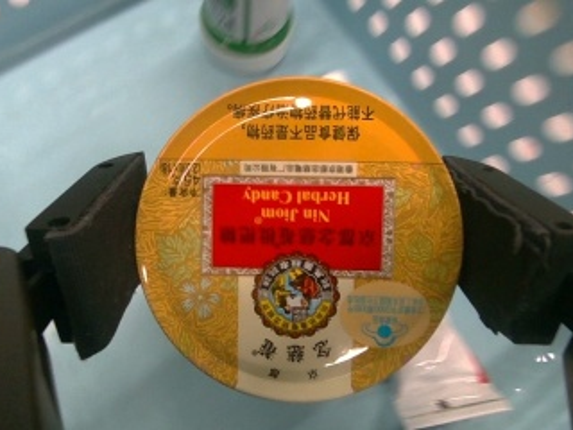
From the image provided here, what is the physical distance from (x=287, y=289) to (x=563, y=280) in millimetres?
49

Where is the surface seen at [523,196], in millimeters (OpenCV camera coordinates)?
(49, -4, 82)

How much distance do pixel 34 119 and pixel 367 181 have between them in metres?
0.16

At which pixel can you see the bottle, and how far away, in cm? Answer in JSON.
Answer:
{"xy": [248, 31], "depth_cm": 15.1}

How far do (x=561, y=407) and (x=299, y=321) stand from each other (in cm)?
13.8

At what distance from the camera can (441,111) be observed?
159 millimetres

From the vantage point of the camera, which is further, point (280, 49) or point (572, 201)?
point (280, 49)

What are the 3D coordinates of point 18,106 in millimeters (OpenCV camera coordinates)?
(-118, -48, 164)

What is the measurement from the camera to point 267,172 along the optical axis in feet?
0.25

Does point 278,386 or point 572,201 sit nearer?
point 278,386

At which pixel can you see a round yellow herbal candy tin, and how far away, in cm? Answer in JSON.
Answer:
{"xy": [298, 237], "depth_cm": 7.7}

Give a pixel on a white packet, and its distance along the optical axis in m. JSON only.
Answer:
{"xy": [446, 380], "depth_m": 0.137}

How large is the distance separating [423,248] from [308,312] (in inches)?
1.03

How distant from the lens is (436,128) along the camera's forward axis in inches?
6.54

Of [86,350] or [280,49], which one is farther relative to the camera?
[280,49]

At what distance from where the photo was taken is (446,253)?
0.261 ft

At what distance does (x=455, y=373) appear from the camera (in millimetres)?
138

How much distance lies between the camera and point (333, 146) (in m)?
0.08

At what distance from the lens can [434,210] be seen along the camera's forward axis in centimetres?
7.9

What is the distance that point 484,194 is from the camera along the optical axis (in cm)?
8.3
